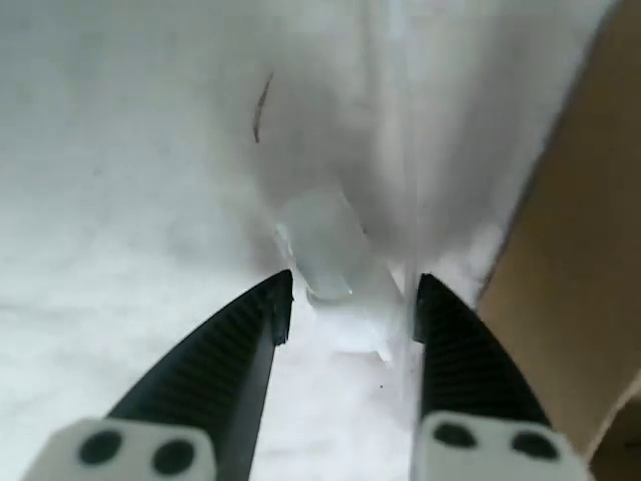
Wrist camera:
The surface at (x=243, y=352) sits 102 mm from the camera.
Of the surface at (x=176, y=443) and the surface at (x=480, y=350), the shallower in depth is the surface at (x=176, y=443).
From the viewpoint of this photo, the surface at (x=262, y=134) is 123 mm away.
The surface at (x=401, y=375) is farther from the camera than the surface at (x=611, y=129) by 42 mm.
